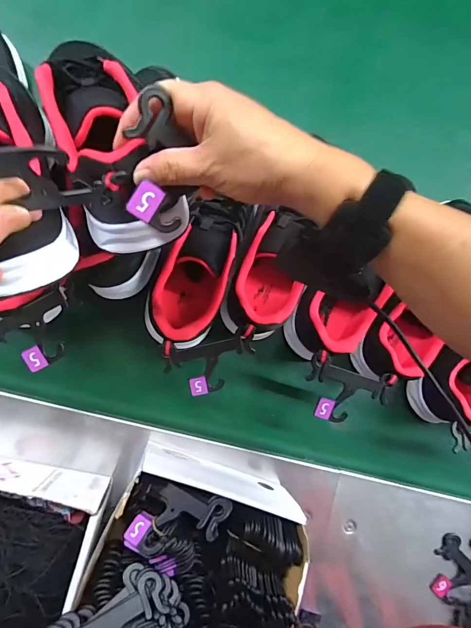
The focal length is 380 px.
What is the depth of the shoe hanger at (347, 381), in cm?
42.3
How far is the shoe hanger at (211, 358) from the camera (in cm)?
41.2
